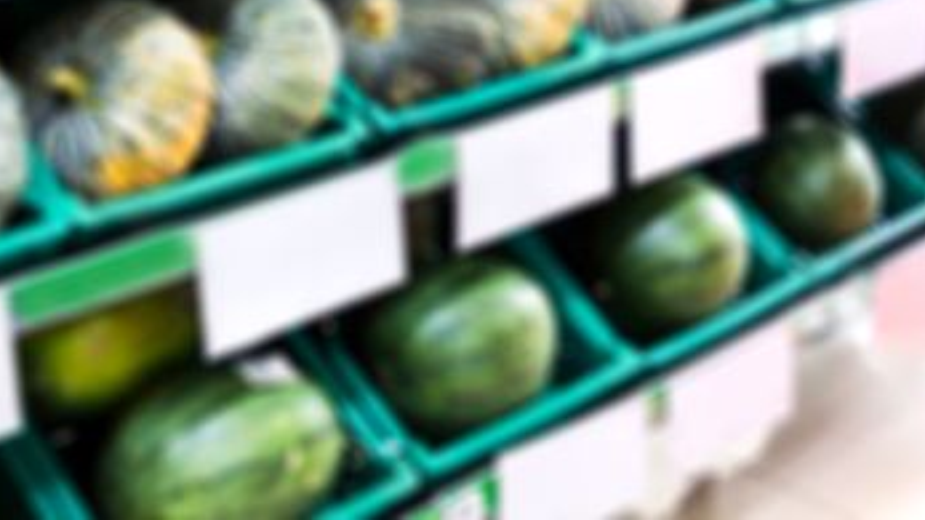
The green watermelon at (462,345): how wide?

around 22 centimetres

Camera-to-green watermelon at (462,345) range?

around 289 centimetres

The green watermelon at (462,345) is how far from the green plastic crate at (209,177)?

around 50 centimetres

